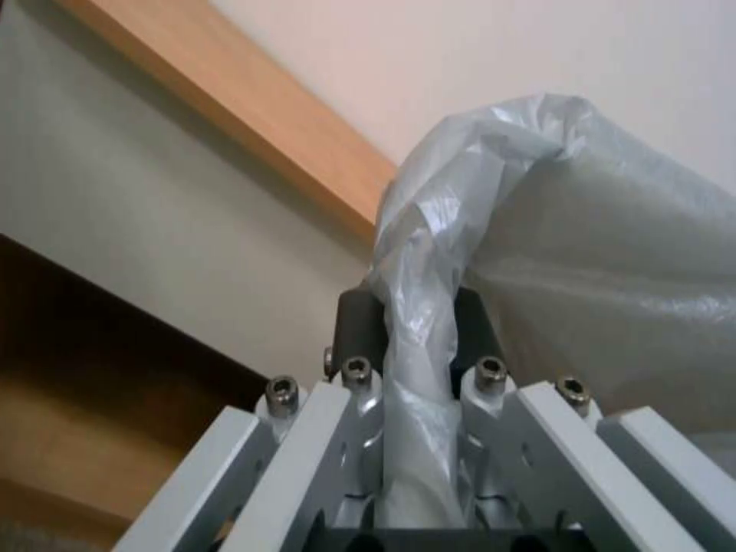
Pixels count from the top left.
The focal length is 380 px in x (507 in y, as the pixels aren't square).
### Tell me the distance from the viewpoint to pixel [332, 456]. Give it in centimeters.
7.9 cm

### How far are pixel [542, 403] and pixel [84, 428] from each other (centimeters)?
53.4 cm

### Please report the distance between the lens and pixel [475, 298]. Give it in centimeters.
12.4 cm

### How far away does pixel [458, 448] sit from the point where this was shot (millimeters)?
95 mm

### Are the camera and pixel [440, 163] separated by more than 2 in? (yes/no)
yes

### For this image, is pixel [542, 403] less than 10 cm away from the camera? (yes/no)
yes

